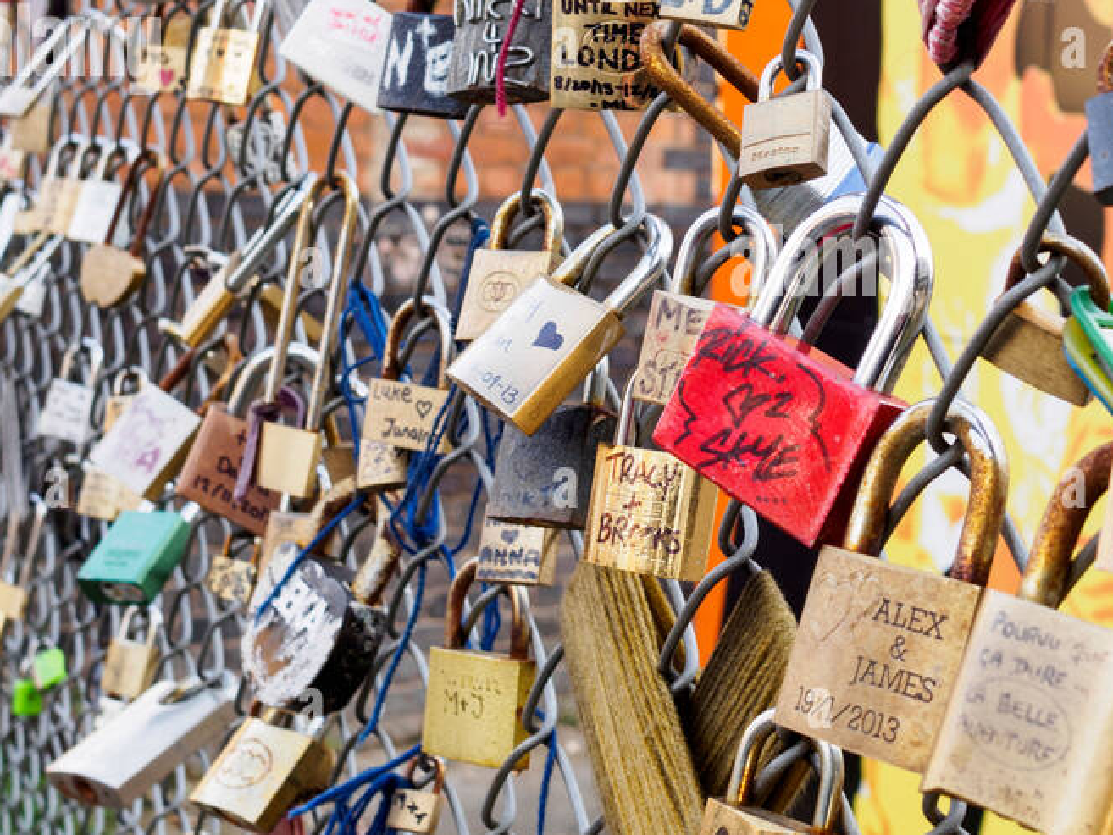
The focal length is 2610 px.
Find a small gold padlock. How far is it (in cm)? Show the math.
Location: (478, 685)
Endpoints: (468, 764), (476, 559)
Apparent span = sqrt((476 - 468)^2 + (764 - 559)^2) = 205 px
Actual span: about 5.2 cm
Distance = focal length * actual span / apparent span = 2610 * 5.2 / 205 = 66.2 cm
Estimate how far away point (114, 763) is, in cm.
89.7
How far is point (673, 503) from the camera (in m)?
0.522
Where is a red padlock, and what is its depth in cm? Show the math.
Location: (797, 387)
Endpoints: (739, 500), (893, 204)
Apparent span = sqrt((893 - 739)^2 + (500 - 204)^2) = 334 px
Actual span: about 6.2 cm
Distance = focal length * actual span / apparent span = 2610 * 6.2 / 334 = 48.4 cm
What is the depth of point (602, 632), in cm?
57.1
